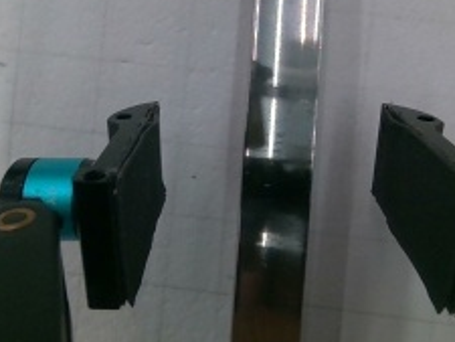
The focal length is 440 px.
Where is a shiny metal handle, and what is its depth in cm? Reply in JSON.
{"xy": [284, 75], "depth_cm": 8.9}
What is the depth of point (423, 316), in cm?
11.5
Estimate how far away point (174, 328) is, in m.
0.120
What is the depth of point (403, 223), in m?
0.085
